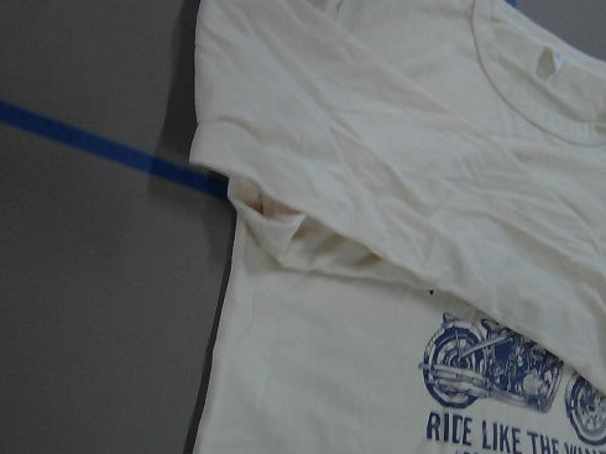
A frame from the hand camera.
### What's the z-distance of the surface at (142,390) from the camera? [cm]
26.7 centimeters

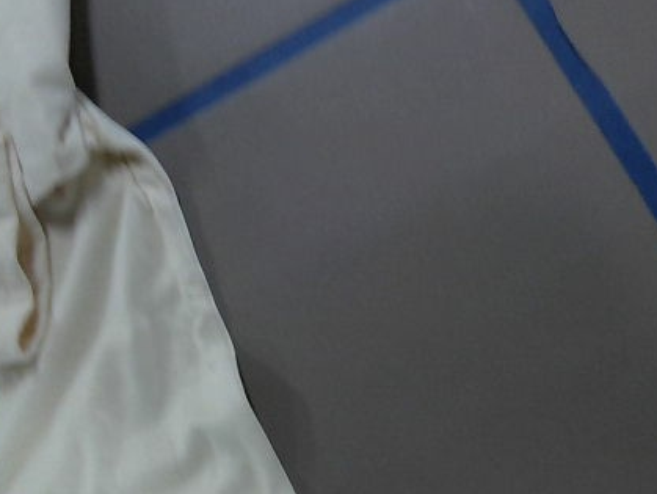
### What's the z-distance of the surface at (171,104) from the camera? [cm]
29.0 centimeters

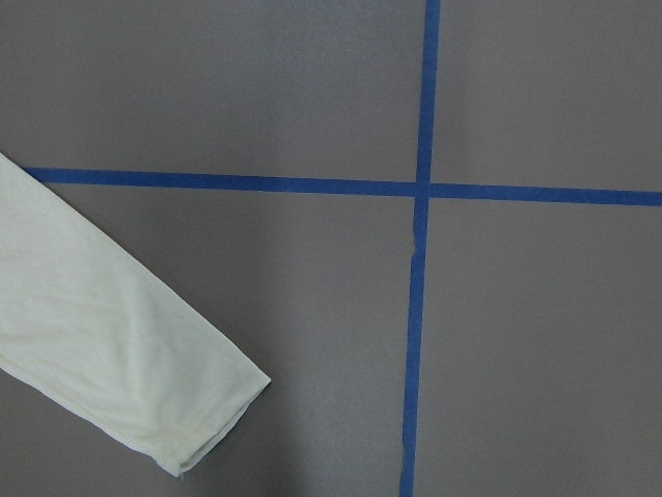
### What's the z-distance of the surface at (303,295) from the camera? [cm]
33.8 centimeters

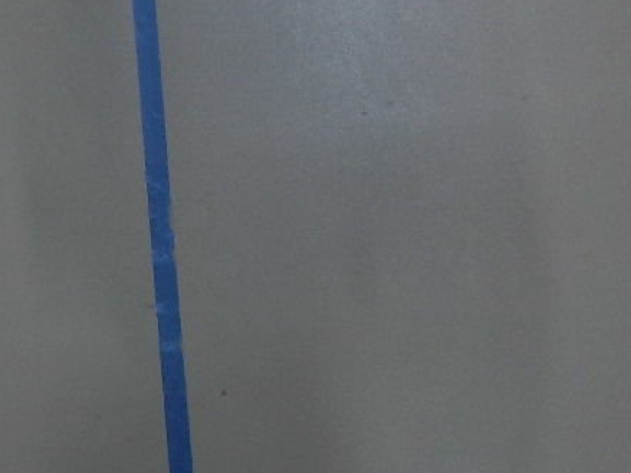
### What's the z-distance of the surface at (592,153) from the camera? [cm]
28.0 centimeters

